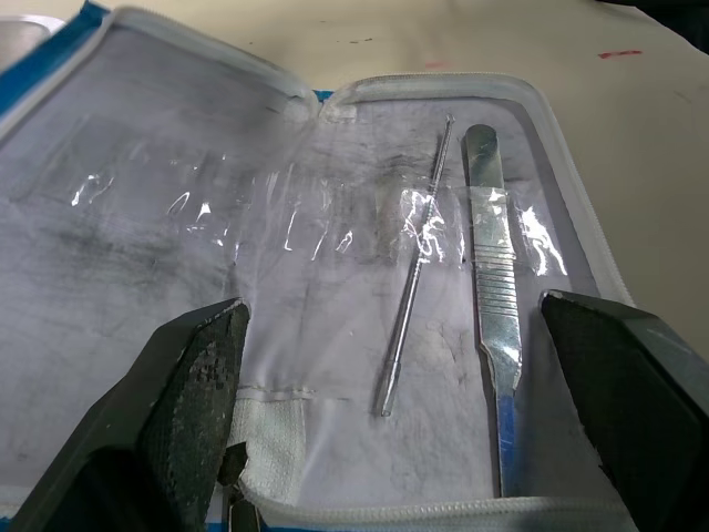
### Seen from the camera, which is farther off, the spot at pixel x=300, y=462 or the spot at pixel x=396, y=306?
spot at pixel x=396, y=306

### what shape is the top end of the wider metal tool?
rounded

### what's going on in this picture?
a gripper's dark jaws are over an open, smudged grey zip case holding two metal tools under a clear plastic strap.

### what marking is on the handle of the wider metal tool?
a row of horizontal ridges

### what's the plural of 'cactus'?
cacti or cactuses

### Camera-to-thin probe located at x=412, y=289 range? (in mm) Leave out the unit.
107

### Quick one: depth of the spot at pixel x=242, y=401? (in mm) Leave out the unit.
91

### Find the real distance, not the image one, between the spot at pixel x=70, y=45 and the thin probe located at x=412, y=289. (in mm) Leave out the unit.
127

